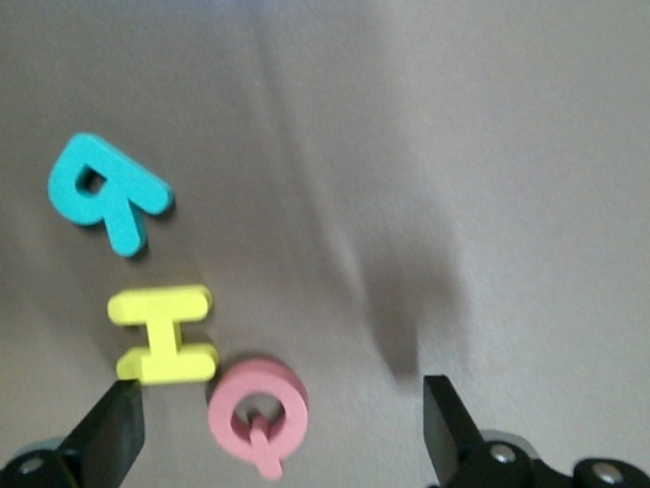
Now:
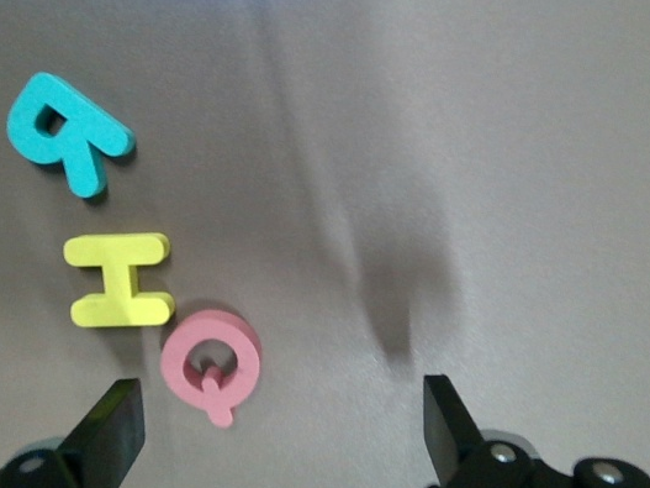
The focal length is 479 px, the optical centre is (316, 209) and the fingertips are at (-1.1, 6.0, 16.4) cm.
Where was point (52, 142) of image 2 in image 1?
[93, 202]
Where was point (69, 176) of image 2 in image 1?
[111, 234]
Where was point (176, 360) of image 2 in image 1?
[224, 414]
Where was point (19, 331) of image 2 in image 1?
[64, 390]
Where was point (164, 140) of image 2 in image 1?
[199, 192]
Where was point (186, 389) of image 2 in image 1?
[235, 443]
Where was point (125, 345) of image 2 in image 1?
[170, 402]
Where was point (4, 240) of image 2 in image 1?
[48, 301]
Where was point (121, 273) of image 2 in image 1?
[165, 329]
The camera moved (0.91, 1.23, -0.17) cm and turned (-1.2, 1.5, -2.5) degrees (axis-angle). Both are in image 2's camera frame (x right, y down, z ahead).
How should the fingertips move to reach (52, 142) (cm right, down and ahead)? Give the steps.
Same point in image 1: (93, 202)
Lens distortion: small
Without the rotation = (93, 202) rotated by (1.2, -1.5, 2.5) degrees = (78, 182)
Parallax in y = 182 - 142 = 40 px
Pixels from centre = 182 - 209 = -27 px
Depth = (focal length * move down - pixels from centre * move ahead) / parallax = (479 * 1.23 - (-27) * (-0.17)) / 40 = (589.17 - 4.59) / 40 = 584.58 / 40 = 14.6 cm
Right of the camera = (x - centre x) * depth / focal length = (52 - 316) * 14.6 / 479 = -8.0 cm
Down from the camera = (y - centre y) * depth / focal length = (142 - 209) * 14.6 / 479 = -2.0 cm
From the fingertips = (right, down, depth) - fingertips = (-8.0, -2.0, 14.6) - (-1.1, 6.0, 16.4) = (-6.9, -8.0, -1.8) cm
Between the fingers? no
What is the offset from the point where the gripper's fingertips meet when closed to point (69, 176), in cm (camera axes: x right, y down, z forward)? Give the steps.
Same point in image 1: (111, 234)
Lens distortion: small
Without the rotation = (111, 234) rotated by (1.2, -1.5, 2.5) degrees = (95, 215)
Parallax in y = 215 - 176 = 39 px
Pixels from centre = 215 - 209 = 6 px
Depth = (focal length * move down - pixels from centre * move ahead) / parallax = (479 * 1.23 - 6 * (-0.17)) / 39 = (589.17 - (-1.02)) / 39 = 590.19 / 39 = 15.1 cm
Right of the camera = (x - centre x) * depth / focal length = (69 - 316) * 15.1 / 479 = -7.8 cm
Down from the camera = (y - centre y) * depth / focal length = (176 - 209) * 15.1 / 479 = -1.0 cm
From the fingertips = (right, down, depth) - fingertips = (-7.8, -1.0, 15.1) - (-1.1, 6.0, 16.4) = (-6.7, -7.0, -1.3) cm
Between the fingers? no
